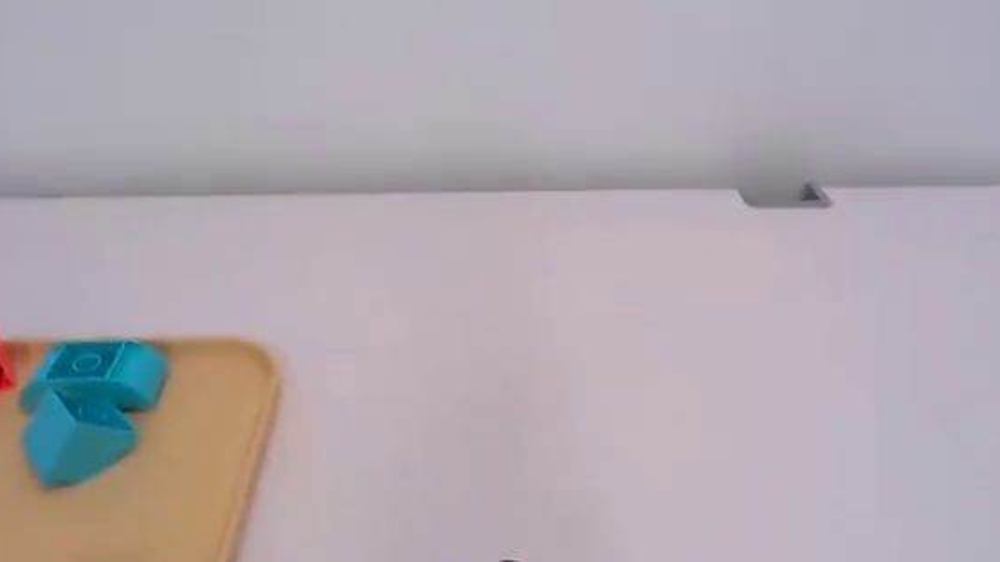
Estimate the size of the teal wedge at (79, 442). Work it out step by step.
True span ≈ 4.2 cm
Opposite edges: (54, 391), (95, 473)
Apparent span = √((95 - 54)² + (473 - 391)²) = 92 px
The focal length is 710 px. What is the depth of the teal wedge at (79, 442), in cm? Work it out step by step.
Distance from the camera = focal length · true span / apparent span = 710 · 4.2 / 92 = 32.4 cm
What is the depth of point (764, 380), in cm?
37.7
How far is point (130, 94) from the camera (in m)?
0.509
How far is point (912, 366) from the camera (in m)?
0.387
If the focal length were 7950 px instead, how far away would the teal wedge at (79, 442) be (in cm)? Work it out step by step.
Distance from the camera = focal length · true span / apparent span = 7950 · 4.2 / 92 = 362.9 cm
